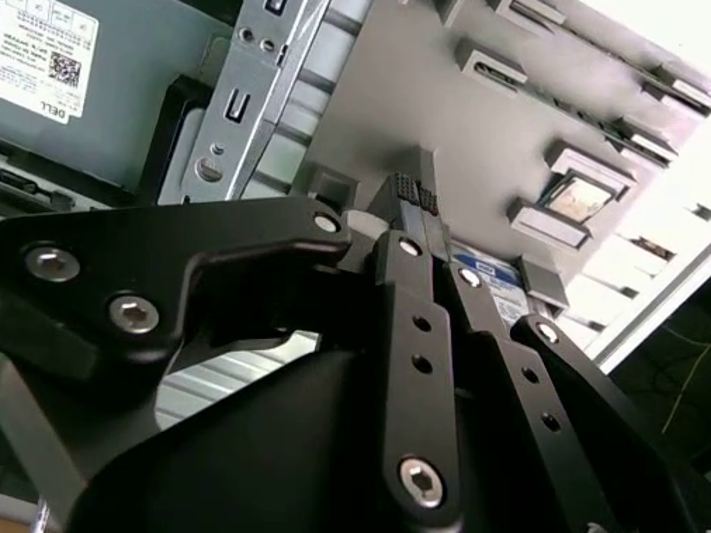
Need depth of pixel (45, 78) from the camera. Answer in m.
0.20 m.
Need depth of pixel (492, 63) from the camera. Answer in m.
0.31 m.
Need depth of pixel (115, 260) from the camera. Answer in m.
0.08 m.
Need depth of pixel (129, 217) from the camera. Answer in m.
0.09 m.
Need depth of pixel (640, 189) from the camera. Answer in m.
0.37 m.
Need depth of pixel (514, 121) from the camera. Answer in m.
0.35 m.
